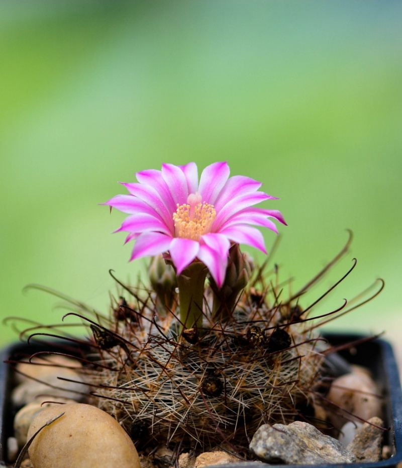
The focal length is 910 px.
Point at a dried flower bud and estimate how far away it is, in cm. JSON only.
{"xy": [232, 281], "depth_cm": 14.9}
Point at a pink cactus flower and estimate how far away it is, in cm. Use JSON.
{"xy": [193, 214], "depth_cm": 14.7}
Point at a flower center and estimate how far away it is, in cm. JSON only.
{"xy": [194, 217], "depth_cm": 14.7}
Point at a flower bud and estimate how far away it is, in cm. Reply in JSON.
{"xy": [163, 280], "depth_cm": 15.9}
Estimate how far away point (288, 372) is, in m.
0.16
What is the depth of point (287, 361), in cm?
15.6
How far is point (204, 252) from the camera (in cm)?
13.3
